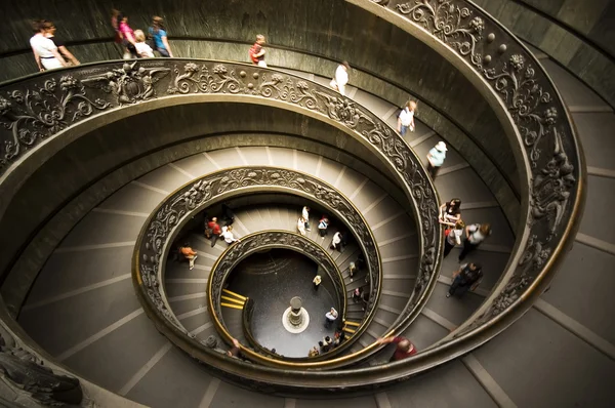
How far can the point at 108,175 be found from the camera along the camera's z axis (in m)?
8.03

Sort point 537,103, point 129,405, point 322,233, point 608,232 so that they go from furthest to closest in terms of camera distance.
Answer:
point 322,233
point 537,103
point 608,232
point 129,405

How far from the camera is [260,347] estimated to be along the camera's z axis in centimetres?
1000

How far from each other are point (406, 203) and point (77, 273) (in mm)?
8077

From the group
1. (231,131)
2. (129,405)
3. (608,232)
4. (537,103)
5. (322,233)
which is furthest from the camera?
(322,233)

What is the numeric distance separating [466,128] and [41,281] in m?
9.65

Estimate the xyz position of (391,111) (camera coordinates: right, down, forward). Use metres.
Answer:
(2.28, -2.53, 8.84)

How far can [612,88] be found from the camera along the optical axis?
18.3 ft

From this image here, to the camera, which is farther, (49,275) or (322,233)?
(322,233)

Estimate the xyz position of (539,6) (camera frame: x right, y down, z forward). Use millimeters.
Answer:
(4479, -3806, 6254)

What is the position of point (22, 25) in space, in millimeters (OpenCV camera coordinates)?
(-5149, -3226, 5848)

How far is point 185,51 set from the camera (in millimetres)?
8406

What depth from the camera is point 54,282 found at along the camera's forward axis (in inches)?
258

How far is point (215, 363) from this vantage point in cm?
384

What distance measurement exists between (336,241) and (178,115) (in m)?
6.46

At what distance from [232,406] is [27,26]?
7332 mm

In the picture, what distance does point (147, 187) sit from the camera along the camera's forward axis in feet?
28.8

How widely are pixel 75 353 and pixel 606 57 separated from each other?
1031 centimetres

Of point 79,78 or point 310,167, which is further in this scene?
point 310,167

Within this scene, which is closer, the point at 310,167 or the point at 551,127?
the point at 551,127

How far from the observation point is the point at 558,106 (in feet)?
15.1

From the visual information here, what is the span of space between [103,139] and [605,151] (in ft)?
31.8

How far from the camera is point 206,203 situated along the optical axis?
962cm
